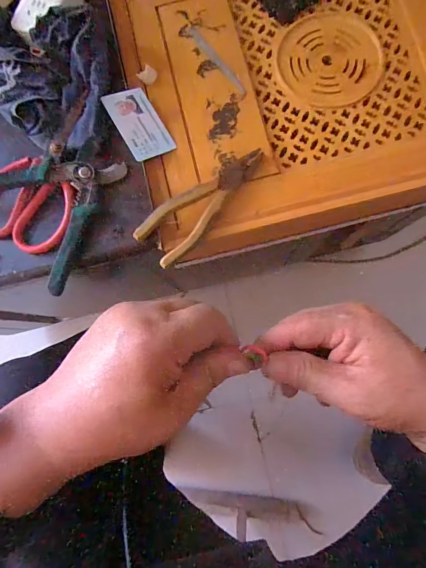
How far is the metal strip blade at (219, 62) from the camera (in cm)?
42.4
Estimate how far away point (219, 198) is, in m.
0.367
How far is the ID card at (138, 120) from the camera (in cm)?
39.8
